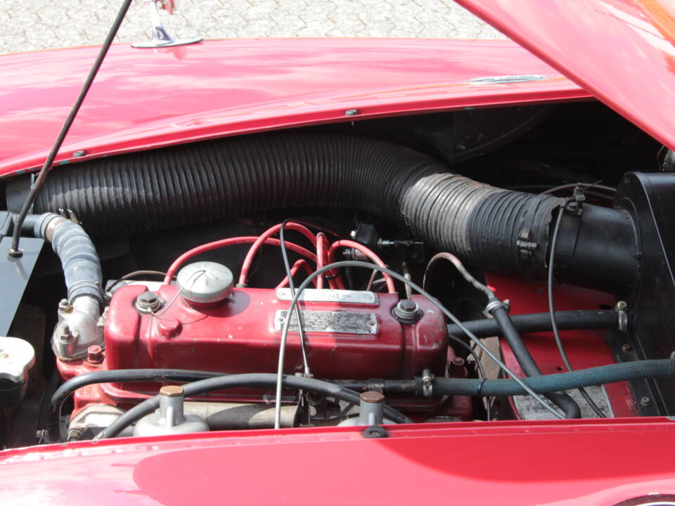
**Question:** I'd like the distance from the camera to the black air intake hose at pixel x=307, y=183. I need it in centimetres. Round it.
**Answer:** 160cm

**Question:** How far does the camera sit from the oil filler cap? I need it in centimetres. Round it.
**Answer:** 127cm

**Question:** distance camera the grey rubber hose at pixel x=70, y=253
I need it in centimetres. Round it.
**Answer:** 137cm

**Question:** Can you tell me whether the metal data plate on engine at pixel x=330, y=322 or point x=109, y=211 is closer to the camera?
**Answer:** the metal data plate on engine at pixel x=330, y=322

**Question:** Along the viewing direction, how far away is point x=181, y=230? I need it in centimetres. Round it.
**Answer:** 160cm

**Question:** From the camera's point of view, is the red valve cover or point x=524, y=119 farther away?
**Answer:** point x=524, y=119

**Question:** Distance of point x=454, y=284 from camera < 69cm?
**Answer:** nope

